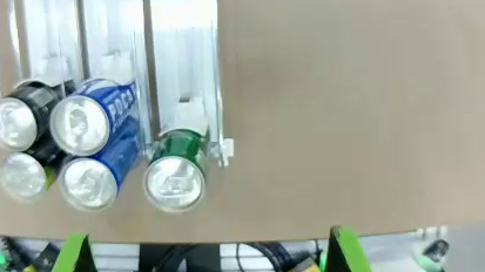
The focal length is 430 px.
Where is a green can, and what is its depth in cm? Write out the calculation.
Location: (176, 171)
Edges: (148, 168), (204, 172)
Size in pixels = √((204 − 148)² + (172 − 168)²) = 56 px
True size ≈ 4.6 cm
Distance = focal length × true size ÷ size in pixels = 430 × 4.6 ÷ 56 = 35.3 cm
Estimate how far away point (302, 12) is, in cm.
44.9
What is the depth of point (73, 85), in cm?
46.5
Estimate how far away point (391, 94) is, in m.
0.472
